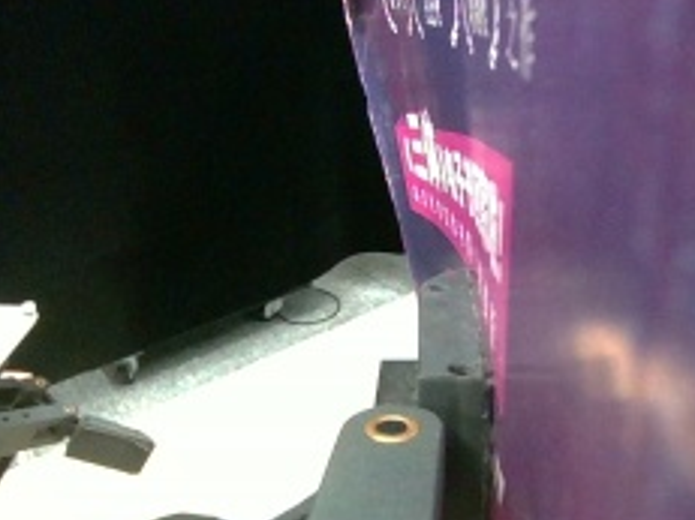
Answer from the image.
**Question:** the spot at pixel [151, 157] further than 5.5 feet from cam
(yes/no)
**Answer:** no

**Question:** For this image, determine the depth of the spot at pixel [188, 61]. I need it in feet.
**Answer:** 4.3 feet

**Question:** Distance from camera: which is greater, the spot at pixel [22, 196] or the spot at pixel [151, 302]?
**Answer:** the spot at pixel [151, 302]

